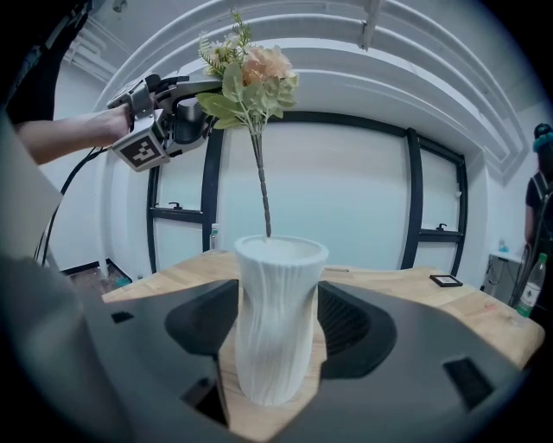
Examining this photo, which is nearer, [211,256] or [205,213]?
[211,256]

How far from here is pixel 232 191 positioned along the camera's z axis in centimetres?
102.6

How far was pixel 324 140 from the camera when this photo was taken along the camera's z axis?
0.893 metres

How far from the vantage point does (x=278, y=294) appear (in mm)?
79

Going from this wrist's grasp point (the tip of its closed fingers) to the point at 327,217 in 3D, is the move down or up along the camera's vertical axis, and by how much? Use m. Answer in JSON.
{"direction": "up", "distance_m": 0.056}

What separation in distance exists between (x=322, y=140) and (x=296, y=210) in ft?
1.927

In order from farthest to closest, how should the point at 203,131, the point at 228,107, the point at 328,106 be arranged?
the point at 328,106 > the point at 203,131 > the point at 228,107

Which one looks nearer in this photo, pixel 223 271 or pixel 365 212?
pixel 223 271

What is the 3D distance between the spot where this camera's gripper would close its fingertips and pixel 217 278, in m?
0.426

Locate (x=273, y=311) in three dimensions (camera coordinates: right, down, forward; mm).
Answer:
(-3, 67, 82)

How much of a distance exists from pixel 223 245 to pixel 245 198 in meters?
0.450

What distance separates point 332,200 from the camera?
2.992ft

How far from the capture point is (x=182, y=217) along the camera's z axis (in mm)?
1032

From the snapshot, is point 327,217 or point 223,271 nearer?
point 223,271

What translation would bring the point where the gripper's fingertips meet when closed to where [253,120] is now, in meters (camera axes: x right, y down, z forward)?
(-0.019, -0.156, 0.012)

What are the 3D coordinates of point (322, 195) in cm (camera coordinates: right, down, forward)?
(33.1, -16.8, 92.1)

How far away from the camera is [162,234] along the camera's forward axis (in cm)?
111.5

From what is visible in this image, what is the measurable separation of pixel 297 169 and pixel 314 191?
0.687 ft

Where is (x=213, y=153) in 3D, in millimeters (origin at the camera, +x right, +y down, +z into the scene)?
(-531, -536, 957)

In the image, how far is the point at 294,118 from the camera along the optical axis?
0.878 meters

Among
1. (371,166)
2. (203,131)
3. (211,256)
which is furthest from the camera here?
(371,166)

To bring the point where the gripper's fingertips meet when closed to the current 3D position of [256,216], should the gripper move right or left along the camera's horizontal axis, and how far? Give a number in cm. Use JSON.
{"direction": "left", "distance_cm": 16.1}

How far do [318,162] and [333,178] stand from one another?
17.0cm

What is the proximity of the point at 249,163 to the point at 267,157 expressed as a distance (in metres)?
0.157

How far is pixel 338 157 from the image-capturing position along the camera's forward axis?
2.910 feet

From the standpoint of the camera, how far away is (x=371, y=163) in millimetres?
848

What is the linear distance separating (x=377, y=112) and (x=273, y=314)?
50.43 inches
